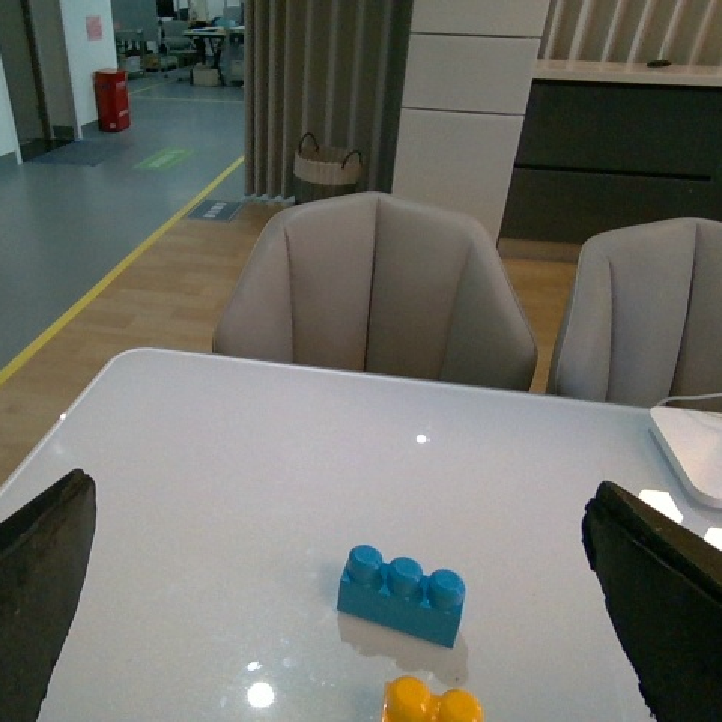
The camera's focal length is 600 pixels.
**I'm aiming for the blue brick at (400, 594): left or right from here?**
Right.

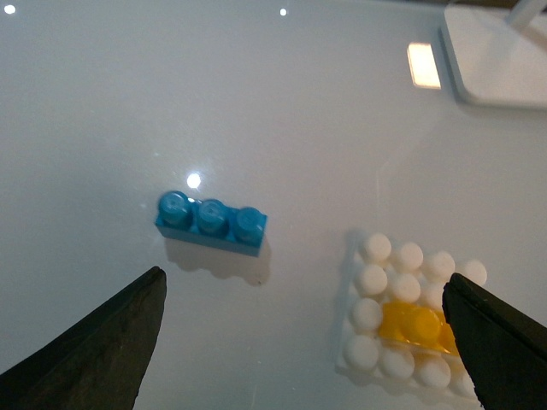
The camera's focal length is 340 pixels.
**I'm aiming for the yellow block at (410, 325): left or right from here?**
Right.

